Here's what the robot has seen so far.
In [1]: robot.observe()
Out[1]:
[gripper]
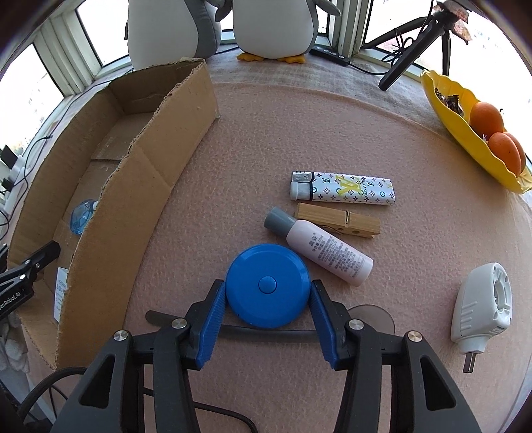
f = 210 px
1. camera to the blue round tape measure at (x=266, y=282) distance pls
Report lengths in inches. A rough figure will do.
Roughly 4 inches.
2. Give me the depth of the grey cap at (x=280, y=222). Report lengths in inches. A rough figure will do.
Roughly 5 inches.
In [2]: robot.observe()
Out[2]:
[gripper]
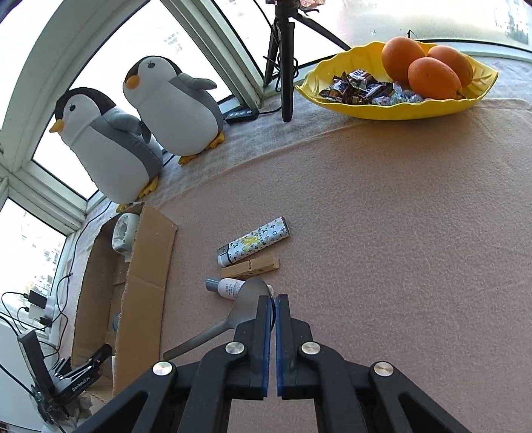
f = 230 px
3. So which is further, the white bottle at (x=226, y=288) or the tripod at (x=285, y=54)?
The tripod.
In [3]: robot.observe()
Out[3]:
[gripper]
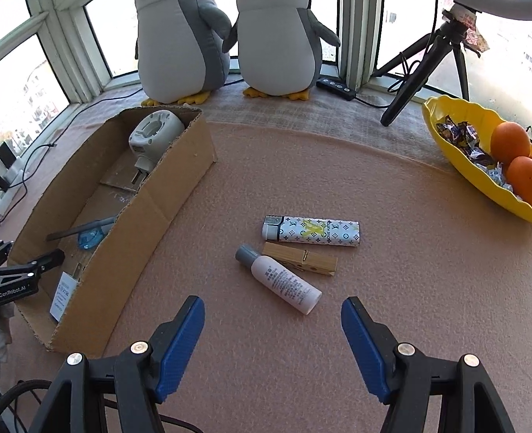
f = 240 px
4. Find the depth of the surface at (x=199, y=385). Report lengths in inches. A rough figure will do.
Roughly 6 inches.
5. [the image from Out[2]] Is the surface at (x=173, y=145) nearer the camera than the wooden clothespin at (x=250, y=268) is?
No.
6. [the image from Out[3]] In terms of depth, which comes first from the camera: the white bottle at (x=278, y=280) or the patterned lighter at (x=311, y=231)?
The white bottle.
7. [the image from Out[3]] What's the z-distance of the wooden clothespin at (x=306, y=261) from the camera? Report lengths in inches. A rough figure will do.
Roughly 7 inches.
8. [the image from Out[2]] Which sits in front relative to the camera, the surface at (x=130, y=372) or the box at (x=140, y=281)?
The surface at (x=130, y=372).
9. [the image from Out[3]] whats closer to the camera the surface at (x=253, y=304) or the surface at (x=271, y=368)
The surface at (x=271, y=368).
